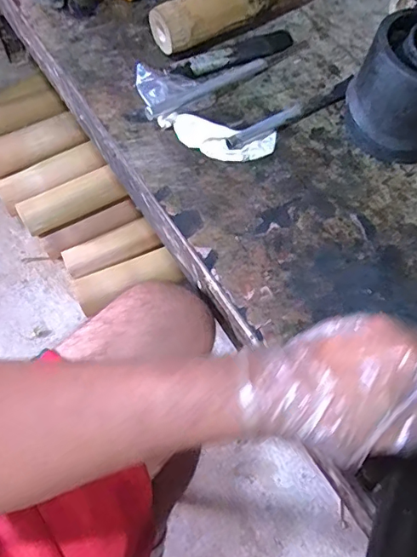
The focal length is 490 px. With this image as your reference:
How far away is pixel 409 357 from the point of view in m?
0.288

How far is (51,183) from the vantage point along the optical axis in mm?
975

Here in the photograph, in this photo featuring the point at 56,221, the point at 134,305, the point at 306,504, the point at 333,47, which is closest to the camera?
the point at 134,305

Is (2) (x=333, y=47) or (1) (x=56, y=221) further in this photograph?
(1) (x=56, y=221)

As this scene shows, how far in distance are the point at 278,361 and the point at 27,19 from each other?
1.662 ft

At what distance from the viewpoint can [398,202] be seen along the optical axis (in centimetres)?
47.3

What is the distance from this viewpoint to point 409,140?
45.3cm

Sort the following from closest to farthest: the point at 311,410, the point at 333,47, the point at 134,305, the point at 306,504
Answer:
1. the point at 311,410
2. the point at 134,305
3. the point at 333,47
4. the point at 306,504

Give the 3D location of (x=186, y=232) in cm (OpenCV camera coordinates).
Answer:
(-2.0, -4.2, 45.3)

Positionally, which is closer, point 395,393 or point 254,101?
point 395,393

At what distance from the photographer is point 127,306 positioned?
1.567ft

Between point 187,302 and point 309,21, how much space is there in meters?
0.365

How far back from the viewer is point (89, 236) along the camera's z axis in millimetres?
1015

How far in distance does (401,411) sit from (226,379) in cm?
10.2

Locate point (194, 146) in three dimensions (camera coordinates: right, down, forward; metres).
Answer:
(-0.014, -0.132, 0.492)

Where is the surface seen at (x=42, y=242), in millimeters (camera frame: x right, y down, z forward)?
(-340, -74, 1014)

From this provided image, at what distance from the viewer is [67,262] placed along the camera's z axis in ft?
3.219

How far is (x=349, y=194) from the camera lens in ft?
1.554

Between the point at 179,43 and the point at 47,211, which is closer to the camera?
the point at 179,43

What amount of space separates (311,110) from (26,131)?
0.698m

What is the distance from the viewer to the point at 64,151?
100.1 cm

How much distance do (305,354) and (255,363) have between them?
30 millimetres

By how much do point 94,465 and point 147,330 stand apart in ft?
0.586
